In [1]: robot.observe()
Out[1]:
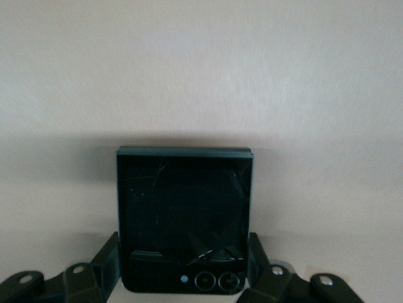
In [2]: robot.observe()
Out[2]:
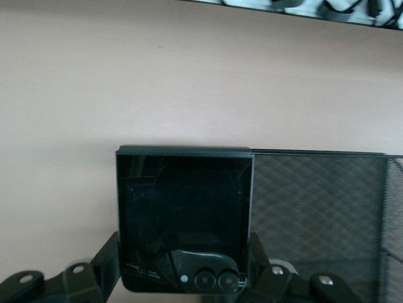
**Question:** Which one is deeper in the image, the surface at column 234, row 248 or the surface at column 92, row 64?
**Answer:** the surface at column 92, row 64

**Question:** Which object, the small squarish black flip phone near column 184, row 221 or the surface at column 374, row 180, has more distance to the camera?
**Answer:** the surface at column 374, row 180

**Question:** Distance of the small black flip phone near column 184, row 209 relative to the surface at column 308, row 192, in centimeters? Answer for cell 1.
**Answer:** 8.1 cm

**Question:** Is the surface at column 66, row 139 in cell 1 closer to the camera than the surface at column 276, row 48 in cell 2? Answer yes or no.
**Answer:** yes

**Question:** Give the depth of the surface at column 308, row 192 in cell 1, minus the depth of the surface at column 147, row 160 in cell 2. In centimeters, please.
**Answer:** 2.6 cm

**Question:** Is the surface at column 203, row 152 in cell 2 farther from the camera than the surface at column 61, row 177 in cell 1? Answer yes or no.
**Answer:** no

